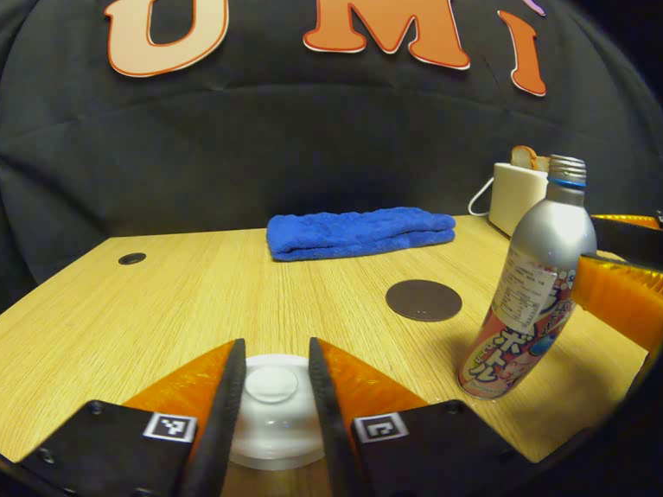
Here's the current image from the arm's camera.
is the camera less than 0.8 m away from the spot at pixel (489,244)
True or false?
true
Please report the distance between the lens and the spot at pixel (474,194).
roughly 0.61 m
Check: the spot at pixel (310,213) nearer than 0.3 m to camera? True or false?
false
